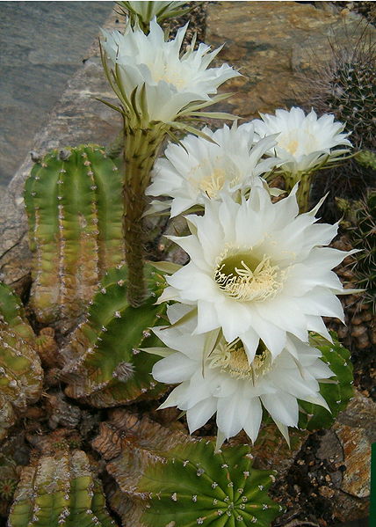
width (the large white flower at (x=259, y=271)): 9 centimetres
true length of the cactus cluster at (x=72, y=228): 14 centimetres
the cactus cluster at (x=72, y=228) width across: 7 centimetres
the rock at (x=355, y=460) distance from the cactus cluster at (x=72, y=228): 27 centimetres
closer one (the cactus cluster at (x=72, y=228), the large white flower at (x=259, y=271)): the large white flower
